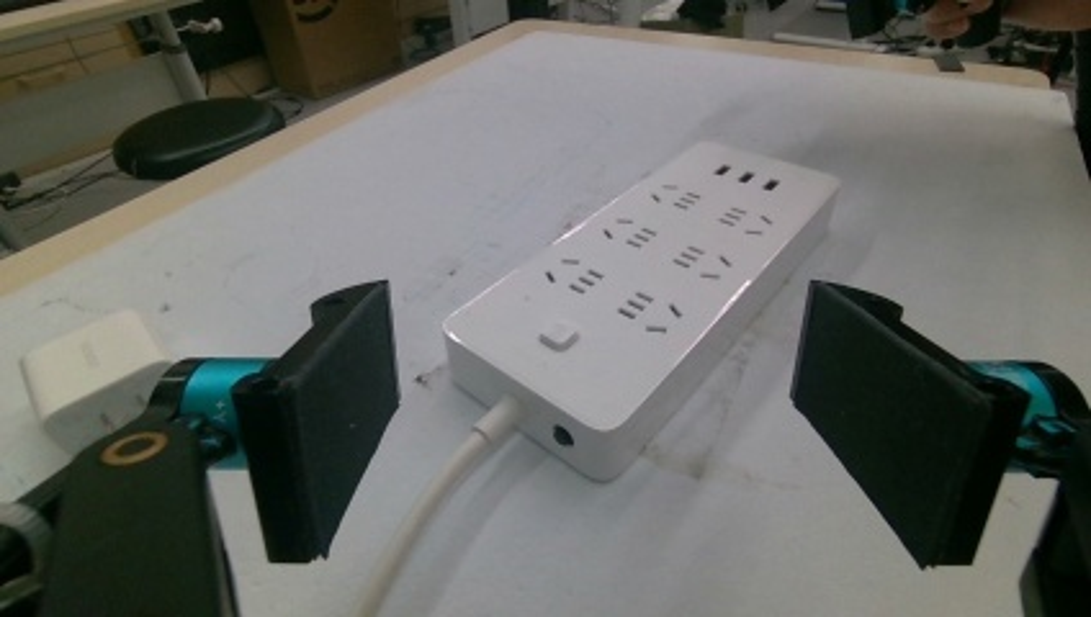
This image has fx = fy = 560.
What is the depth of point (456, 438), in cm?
21.7
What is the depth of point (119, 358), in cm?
22.1
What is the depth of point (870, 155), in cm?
37.8
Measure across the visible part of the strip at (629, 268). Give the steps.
True size ≈ 9.1 cm
Endpoints: (578, 224), (725, 349)
Size in pixels = √((725 − 578)² + (349 − 224)²) = 193 px
